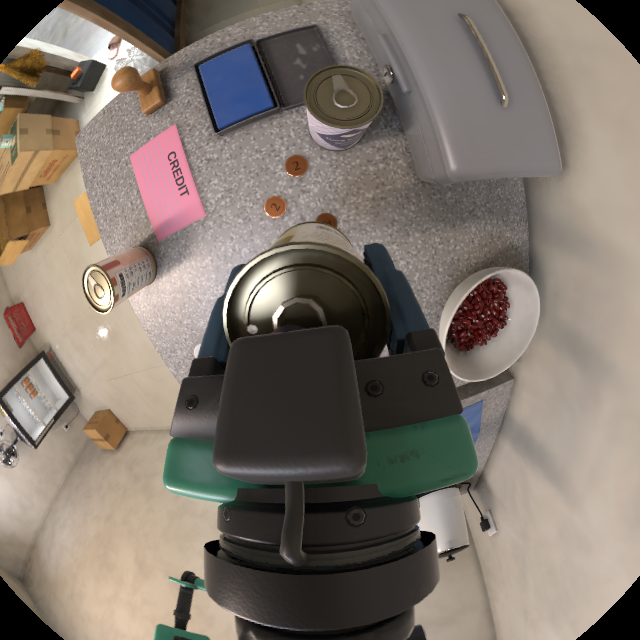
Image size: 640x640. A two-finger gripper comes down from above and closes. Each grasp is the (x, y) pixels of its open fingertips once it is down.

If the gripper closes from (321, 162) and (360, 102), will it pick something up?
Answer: No

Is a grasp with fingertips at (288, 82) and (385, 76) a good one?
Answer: No

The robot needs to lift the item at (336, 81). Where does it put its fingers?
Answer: [[292, 101], [386, 121]]

